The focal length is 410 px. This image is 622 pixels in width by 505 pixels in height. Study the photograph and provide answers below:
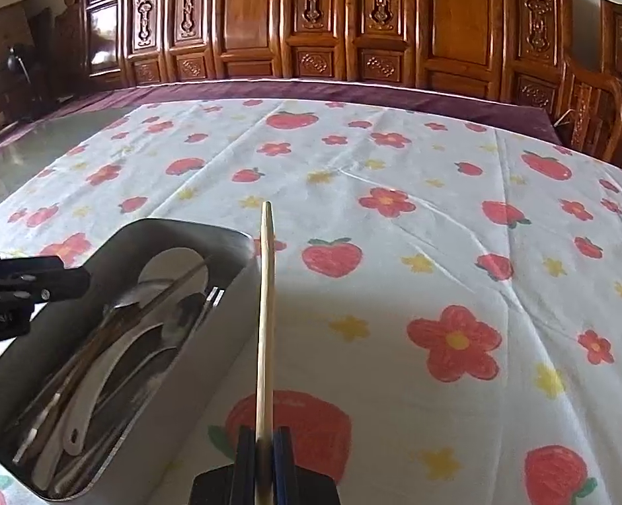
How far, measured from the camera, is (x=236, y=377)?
0.247 m

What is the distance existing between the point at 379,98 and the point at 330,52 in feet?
1.036

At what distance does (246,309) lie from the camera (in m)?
0.257

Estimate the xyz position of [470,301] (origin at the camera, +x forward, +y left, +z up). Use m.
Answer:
(0.296, -0.124, -0.033)

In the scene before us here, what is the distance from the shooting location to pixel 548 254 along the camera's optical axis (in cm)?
34.3

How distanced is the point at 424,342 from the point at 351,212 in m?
0.165

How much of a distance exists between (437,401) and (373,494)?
0.072 meters

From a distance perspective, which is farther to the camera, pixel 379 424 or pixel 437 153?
pixel 437 153

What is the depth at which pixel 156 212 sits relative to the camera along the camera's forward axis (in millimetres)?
415

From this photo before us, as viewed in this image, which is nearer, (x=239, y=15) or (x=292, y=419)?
(x=292, y=419)

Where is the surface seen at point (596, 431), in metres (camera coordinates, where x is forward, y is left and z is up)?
(0.201, -0.194, -0.102)

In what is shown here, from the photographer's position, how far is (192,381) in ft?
0.684

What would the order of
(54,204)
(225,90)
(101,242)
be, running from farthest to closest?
(225,90) > (54,204) > (101,242)

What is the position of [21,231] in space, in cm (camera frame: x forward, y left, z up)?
(42.5, 36.2, 4.6)

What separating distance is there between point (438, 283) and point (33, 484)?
0.324 meters

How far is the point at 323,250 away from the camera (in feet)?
1.137

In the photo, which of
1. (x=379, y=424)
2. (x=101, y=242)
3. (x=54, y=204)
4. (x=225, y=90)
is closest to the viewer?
(x=379, y=424)

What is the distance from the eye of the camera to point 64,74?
1605mm

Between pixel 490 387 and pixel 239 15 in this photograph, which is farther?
pixel 239 15

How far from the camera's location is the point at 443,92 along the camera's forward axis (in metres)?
1.142

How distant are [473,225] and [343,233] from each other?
0.130 m

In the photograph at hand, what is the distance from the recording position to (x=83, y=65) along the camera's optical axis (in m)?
1.552

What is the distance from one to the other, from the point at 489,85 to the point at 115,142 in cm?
104.0
